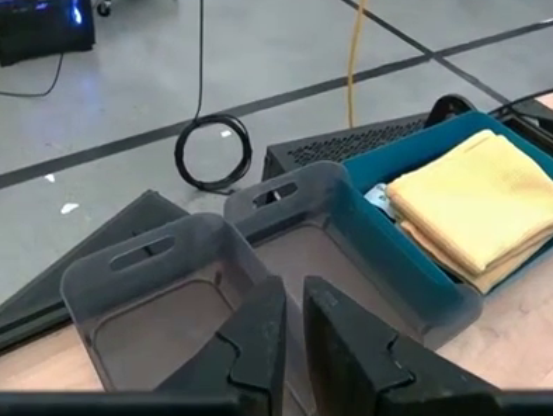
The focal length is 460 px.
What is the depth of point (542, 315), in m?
0.457
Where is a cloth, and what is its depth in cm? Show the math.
Location: (483, 207)
Edges: (436, 159), (526, 259)
Apparent size = sqrt((526 - 436)**2 + (259 - 159)**2) = 135 px
True size ~ 13.5 cm
Distance from the camera = focal length * true size / apparent size = 460 * 13.5 / 135 = 46.0 cm
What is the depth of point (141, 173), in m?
1.699
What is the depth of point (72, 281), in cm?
33.0
